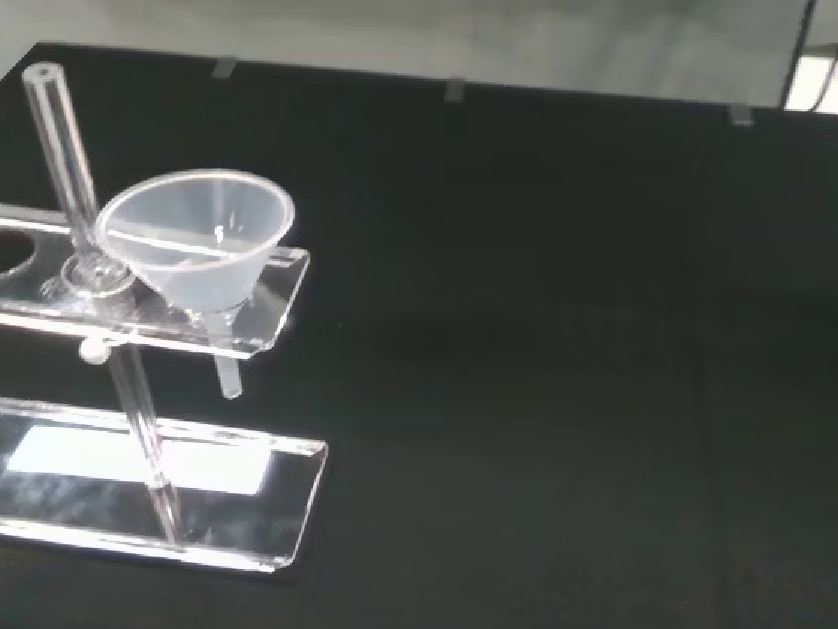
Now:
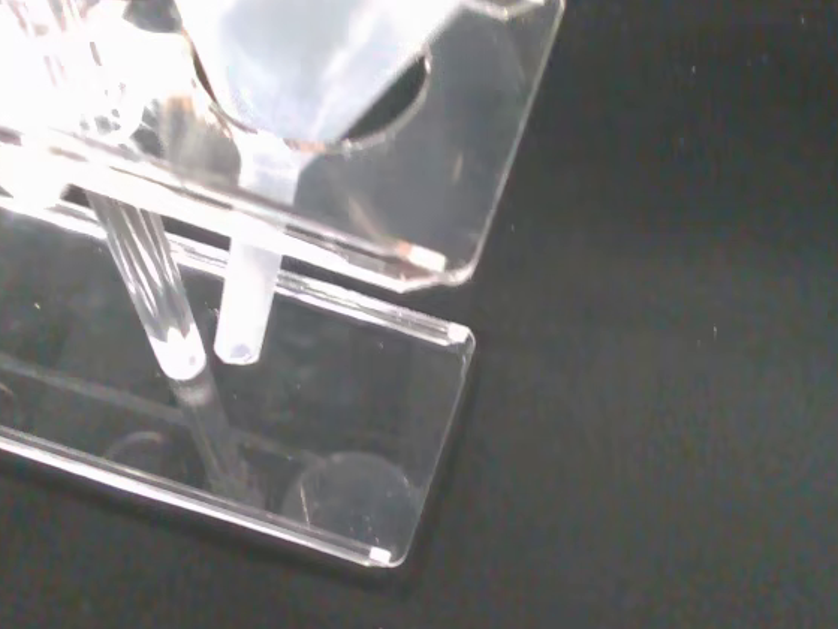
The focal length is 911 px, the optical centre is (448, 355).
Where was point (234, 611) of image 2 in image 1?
[186, 605]
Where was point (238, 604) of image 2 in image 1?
[189, 601]
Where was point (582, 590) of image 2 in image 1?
[395, 575]
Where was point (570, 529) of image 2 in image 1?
[388, 543]
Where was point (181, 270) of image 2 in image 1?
[155, 428]
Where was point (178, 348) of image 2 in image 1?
[153, 469]
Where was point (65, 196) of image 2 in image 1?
[86, 396]
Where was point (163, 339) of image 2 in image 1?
[144, 465]
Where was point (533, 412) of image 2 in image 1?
[366, 483]
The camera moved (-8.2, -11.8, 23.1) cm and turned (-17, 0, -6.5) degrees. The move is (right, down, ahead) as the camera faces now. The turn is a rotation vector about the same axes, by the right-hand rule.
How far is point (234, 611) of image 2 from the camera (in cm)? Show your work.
In image 1: (186, 605)
Lens distortion: small
With the camera's turn undone = (186, 605) rotated by (17, 0, 6.5) degrees = (183, 299)
Parallax in y = 299 − 611 = -312 px
Pixels from centre = 299 − 355 = -56 px
Depth = (focal length × move down − pixels from centre × move ahead) / parallax = (911 × (-11.8) − (-56) × 23.1) / (-312) = (-10749.8 − (-1293.6)) / (-312) = -9456.2 / (-312) = 30.3 cm
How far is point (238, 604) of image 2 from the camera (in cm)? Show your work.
In image 1: (189, 601)
Lens distortion: small
With the camera's turn undone = (189, 601) rotated by (17, 0, 6.5) degrees = (186, 296)
Parallax in y = 296 − 604 = -308 px
Pixels from centre = 296 − 355 = -59 px
Depth = (focal length × move down − pixels from centre × move ahead) / parallax = (911 × (-11.8) − (-59) × 23.1) / (-308) = (-10749.8 − (-1362.9)) / (-308) = -9386.9 / (-308) = 30.5 cm
